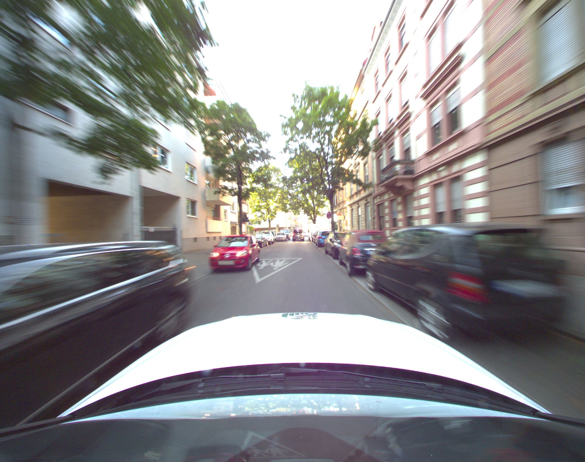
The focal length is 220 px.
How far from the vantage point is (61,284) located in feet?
10.2

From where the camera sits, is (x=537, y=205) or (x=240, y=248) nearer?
(x=537, y=205)

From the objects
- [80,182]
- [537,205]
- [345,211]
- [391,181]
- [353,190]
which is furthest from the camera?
[345,211]

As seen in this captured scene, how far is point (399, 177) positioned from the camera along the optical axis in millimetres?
11928

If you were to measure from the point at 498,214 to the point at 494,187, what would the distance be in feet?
2.98

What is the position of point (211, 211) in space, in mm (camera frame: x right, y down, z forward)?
(-8725, -1881, 22432)

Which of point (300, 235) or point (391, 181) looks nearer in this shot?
point (391, 181)

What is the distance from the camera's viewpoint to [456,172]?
886 centimetres

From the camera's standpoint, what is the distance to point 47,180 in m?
7.58

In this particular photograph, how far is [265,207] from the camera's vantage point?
33218mm

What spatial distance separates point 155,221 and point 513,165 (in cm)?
1899

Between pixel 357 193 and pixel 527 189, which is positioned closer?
pixel 527 189

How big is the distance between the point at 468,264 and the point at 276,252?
14523 millimetres

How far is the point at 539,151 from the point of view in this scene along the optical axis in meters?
6.03

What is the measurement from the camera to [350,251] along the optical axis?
7.28 m

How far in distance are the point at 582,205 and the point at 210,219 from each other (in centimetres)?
2302

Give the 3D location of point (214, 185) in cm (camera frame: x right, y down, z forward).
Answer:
(-881, -468, 2348)

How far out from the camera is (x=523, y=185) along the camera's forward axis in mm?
6404

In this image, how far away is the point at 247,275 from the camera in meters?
7.88

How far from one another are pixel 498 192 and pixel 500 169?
732 millimetres

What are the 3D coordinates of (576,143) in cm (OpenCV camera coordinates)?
(658, -199, 515)

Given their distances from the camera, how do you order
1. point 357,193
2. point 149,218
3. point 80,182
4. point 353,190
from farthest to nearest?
point 353,190 > point 357,193 > point 149,218 > point 80,182

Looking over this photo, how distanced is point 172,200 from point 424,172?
1593cm
